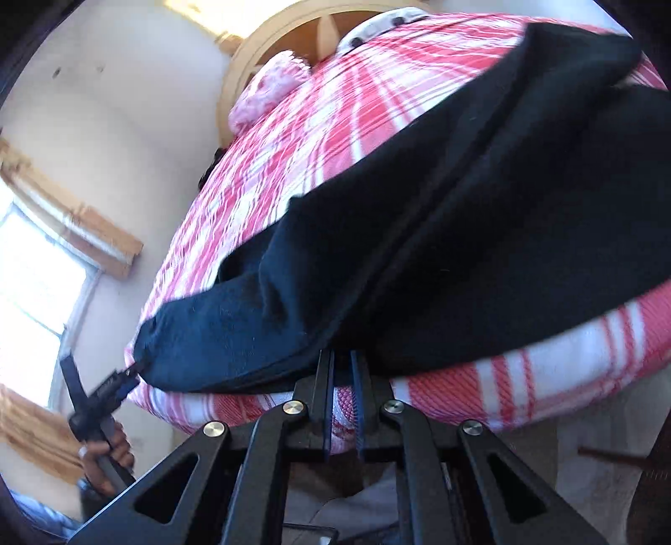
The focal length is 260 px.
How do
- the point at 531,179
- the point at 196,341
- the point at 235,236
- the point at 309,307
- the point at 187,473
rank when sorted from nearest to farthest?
the point at 187,473
the point at 531,179
the point at 309,307
the point at 196,341
the point at 235,236

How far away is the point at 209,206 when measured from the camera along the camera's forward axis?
554mm

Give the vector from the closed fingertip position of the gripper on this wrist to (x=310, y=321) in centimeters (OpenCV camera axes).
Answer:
(-1.5, -2.0, 0.1)

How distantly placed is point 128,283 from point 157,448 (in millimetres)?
1064

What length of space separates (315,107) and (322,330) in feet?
1.740

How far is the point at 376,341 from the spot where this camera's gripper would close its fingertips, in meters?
0.023

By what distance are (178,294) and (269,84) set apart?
124.7 cm

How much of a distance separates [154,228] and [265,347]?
1.934 m

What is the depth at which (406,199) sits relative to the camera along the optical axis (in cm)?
10.9

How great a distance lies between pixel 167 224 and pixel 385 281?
2.043 m

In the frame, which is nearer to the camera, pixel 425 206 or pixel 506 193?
pixel 506 193

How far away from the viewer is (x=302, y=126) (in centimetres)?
41.3

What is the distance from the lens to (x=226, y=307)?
0.668ft

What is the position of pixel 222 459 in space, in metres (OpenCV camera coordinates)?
(-0.033, 0.049, 0.056)

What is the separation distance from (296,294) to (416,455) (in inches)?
3.79

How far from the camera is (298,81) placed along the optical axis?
3.198ft

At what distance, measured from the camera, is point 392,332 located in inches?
4.64

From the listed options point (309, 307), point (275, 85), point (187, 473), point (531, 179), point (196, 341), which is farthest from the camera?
point (275, 85)

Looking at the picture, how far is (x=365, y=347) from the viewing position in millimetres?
120

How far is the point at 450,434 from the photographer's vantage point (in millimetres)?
66

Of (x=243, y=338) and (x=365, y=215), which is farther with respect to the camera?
(x=243, y=338)

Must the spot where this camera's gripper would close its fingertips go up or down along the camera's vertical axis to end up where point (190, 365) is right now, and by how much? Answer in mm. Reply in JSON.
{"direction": "down", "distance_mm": 43}

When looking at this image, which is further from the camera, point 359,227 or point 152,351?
point 152,351

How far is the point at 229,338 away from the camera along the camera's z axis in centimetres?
19.1

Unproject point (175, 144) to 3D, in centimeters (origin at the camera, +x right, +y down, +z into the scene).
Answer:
(-140.1, -123.9, 162.6)

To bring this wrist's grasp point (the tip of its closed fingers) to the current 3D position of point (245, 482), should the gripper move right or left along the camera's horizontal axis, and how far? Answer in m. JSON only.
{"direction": "left", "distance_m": 0.023}

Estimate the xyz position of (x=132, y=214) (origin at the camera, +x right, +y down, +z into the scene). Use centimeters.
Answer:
(-148.6, -53.5, 136.1)
